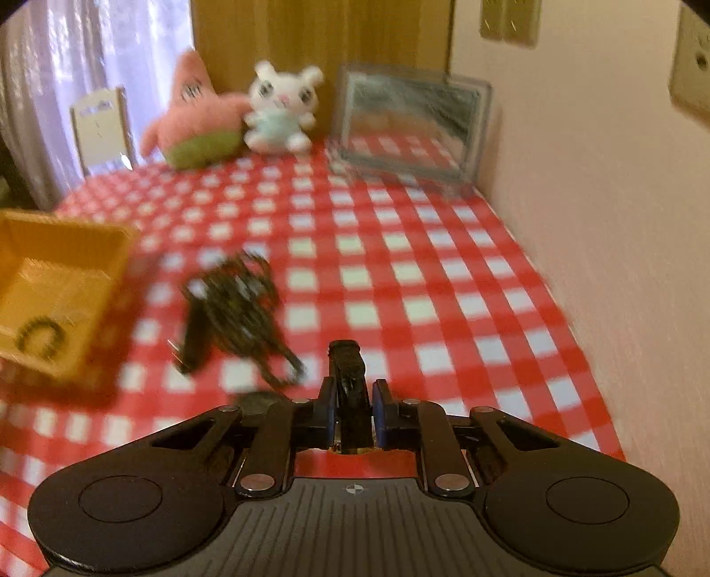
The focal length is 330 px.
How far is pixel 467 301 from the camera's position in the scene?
317 mm

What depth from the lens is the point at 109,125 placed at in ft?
3.538

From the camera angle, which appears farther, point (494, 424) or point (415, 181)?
point (415, 181)

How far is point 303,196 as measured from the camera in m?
0.456

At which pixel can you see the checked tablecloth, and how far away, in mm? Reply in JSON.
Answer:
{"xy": [400, 249], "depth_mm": 372}

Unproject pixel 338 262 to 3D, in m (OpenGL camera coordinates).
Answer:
(-0.018, 0.048, -0.355)

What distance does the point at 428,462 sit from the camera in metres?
0.064

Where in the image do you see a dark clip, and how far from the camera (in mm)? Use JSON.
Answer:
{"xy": [349, 391], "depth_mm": 122}

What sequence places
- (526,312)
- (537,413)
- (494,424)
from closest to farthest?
(494,424), (537,413), (526,312)

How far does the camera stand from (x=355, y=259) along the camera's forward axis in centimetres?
36.0

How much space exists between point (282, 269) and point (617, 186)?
13.37 inches

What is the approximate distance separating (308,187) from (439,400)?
14.46 inches

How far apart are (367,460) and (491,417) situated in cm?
15.4

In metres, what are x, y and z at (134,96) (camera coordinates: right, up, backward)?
(-1.043, 0.998, -1.070)

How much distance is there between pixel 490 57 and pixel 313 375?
1.639ft

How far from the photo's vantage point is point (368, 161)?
1.562 feet

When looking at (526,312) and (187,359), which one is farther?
(526,312)

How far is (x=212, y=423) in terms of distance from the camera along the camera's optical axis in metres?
0.078

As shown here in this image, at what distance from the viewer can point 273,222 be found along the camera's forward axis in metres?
0.412
